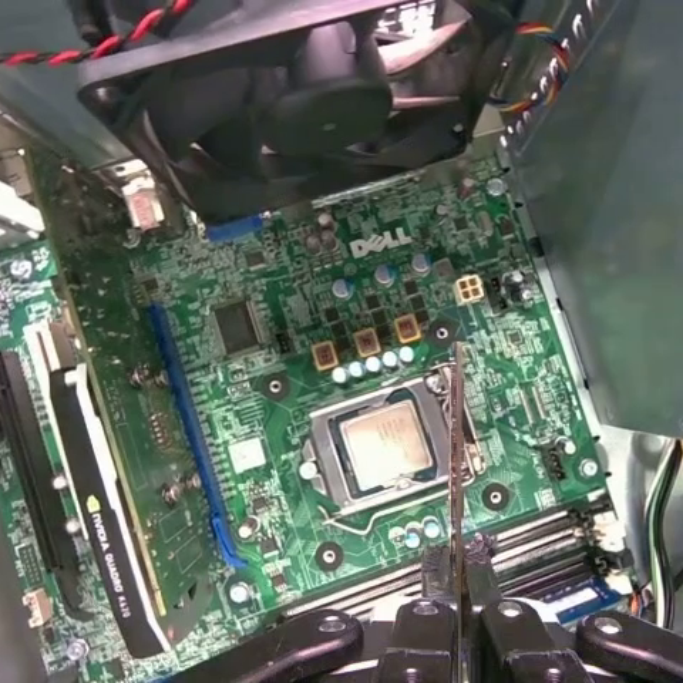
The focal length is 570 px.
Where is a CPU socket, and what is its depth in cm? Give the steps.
Pixel: (377, 444)
Endpoints: (366, 395), (400, 499)
Size in pixels = √((400 - 366)² + (499 - 395)²) = 109 px
Actual size ≈ 4.6 cm
Distance from the camera = focal length · actual size / size in pixels = 570 · 4.6 / 109 = 24.1 cm
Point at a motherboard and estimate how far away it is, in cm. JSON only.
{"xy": [219, 397], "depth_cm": 23.7}
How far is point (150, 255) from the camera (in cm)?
23.8
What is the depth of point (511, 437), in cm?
24.8
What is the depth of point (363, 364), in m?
0.242
